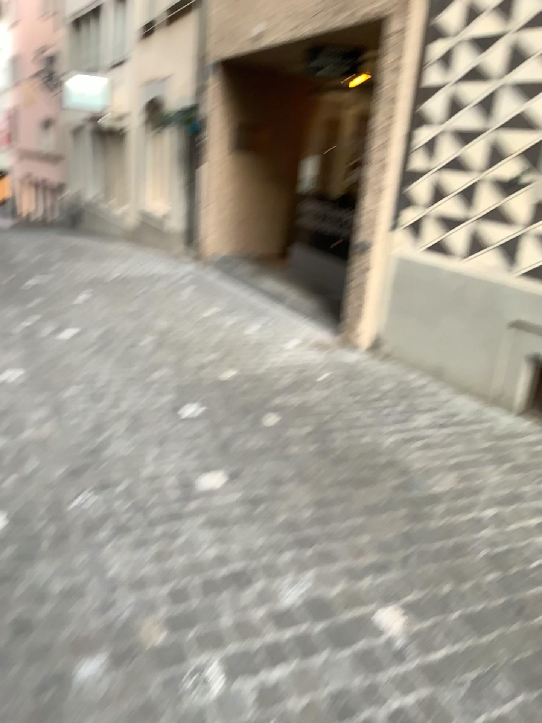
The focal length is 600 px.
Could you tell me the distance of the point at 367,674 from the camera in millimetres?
1687

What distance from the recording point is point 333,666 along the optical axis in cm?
171

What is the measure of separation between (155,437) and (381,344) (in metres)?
2.17

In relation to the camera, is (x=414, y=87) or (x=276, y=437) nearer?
(x=276, y=437)

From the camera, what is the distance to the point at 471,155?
372cm

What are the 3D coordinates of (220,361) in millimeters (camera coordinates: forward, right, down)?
(4281, -369, 15)

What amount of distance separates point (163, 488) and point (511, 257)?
2.36 meters

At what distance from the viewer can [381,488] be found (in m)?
2.69

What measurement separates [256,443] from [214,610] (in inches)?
47.8

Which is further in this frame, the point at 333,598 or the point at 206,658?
the point at 333,598

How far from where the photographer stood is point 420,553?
88.2 inches

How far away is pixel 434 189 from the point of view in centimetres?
400

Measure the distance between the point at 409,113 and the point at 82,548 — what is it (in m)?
3.47

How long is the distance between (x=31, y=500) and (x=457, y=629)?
1.65 meters

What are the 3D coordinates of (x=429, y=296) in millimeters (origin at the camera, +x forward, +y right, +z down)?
(4113, 1069, -428)

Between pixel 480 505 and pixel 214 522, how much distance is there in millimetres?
1147

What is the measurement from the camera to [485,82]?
3.59m

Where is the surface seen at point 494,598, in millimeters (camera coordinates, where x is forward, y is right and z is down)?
(2035, 748, 807)

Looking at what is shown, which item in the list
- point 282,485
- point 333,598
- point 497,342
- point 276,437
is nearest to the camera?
point 333,598

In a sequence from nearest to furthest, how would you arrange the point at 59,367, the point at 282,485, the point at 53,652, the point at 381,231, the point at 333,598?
the point at 53,652, the point at 333,598, the point at 282,485, the point at 59,367, the point at 381,231

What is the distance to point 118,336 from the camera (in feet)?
15.5

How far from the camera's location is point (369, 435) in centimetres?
325

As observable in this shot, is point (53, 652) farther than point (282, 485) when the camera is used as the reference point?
No
